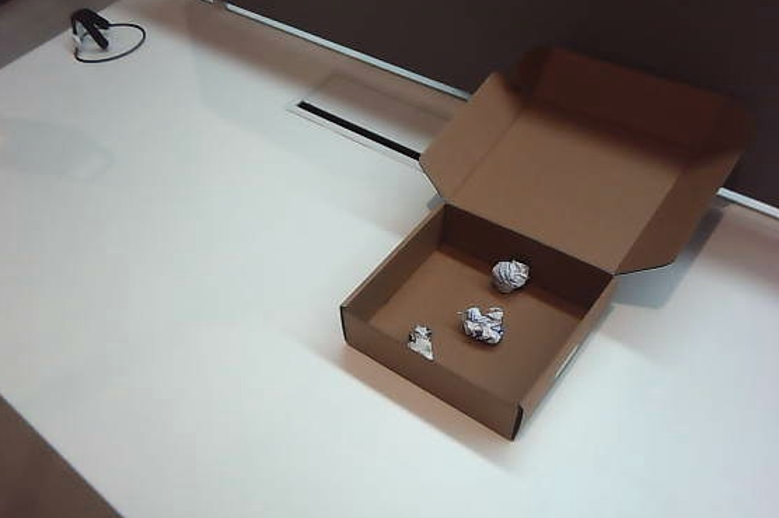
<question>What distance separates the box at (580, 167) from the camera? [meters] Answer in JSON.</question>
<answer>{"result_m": 0.702}</answer>
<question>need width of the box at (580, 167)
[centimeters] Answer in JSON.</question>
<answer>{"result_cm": 24.5}</answer>
